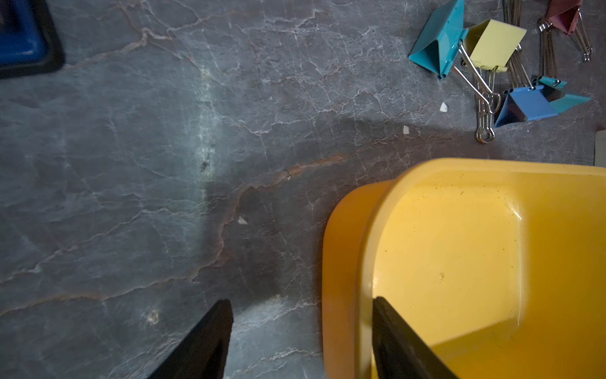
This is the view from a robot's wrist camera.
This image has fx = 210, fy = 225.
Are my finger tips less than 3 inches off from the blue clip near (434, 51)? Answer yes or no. No.
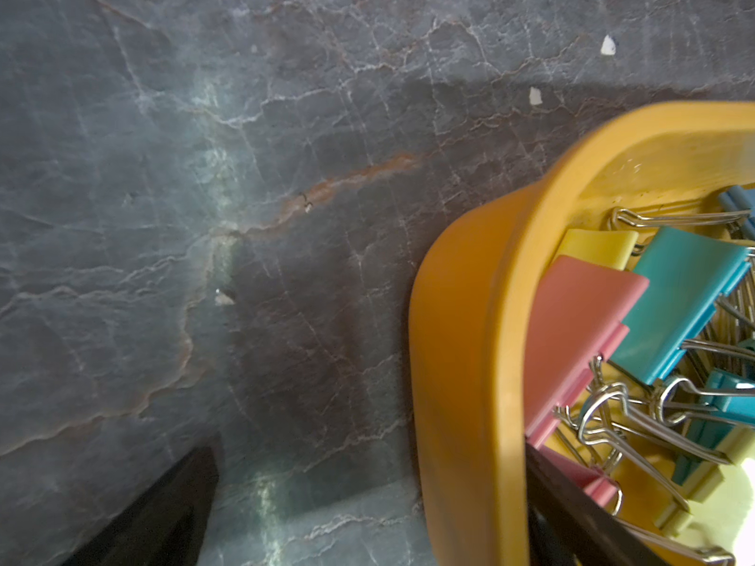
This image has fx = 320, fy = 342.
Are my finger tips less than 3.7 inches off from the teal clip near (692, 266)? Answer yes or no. No.
